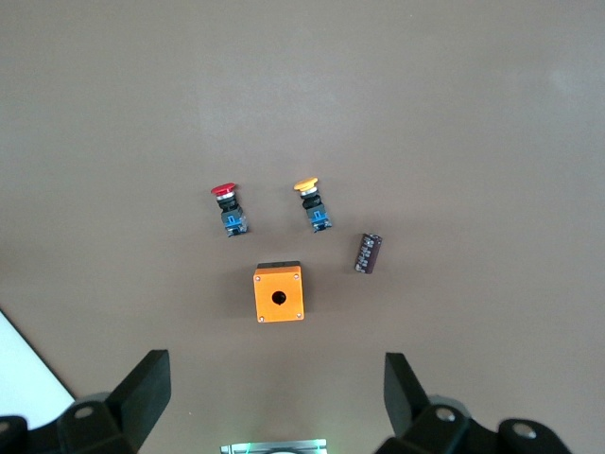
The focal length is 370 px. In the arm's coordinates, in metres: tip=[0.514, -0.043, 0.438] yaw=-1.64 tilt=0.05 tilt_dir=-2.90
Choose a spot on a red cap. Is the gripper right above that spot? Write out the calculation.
Red cap: at (225, 188)
Going straight down, the gripper lands at: (291, 221)
Error right in the image ≈ -0.100 m
Error up in the image ≈ 0.055 m
Image right, in the arm's axes = (cos(yaw), sin(yaw)) = (cos(-1.64), sin(-1.64)) = (-0.069, -0.998)
Image up, in the arm's axes = (-sin(yaw), cos(yaw)) = (0.998, -0.069)
Move = error right · image right + error up · image up = -0.100 · (-0.069, -0.998) + 0.055 · (0.998, -0.069) = (0.062, 0.096) m
Goal = tip + move = (0.514, -0.043) + (0.062, 0.096) = (0.576, 0.053) m
Length of the move = √(0.062² + 0.096²) = 0.114 m
Lined up (within 0.02 m)? 0.114 ≥ 0.02, so no
